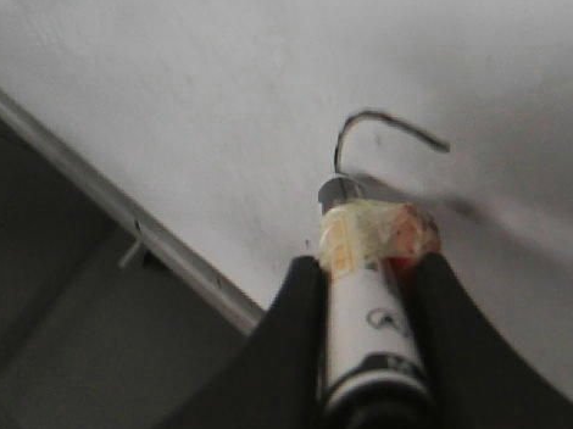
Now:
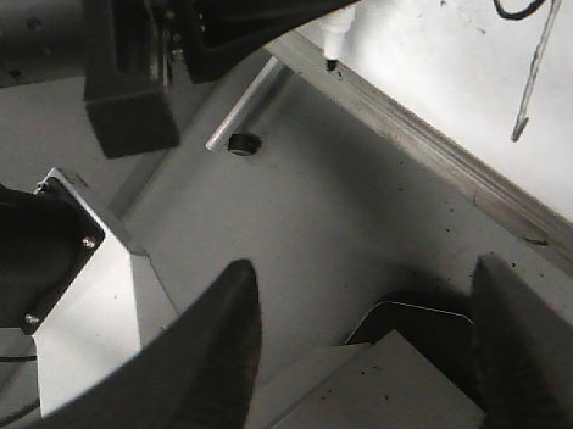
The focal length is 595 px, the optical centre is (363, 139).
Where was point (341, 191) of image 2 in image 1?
hidden
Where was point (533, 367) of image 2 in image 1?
on the gripper
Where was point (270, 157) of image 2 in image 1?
hidden
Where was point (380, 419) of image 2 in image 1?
out of view
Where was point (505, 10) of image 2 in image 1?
hidden
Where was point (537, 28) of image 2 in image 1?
hidden
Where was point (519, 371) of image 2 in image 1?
on the gripper
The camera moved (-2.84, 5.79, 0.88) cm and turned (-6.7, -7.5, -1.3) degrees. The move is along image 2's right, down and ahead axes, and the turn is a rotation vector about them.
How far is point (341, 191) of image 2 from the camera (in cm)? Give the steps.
Match in image 1: hidden, so can't triangulate
Depth ≈ 131.5 cm
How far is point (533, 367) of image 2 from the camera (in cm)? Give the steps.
Match in image 1: it moves with the camera, so can't triangulate
Depth ≈ 7.7 cm
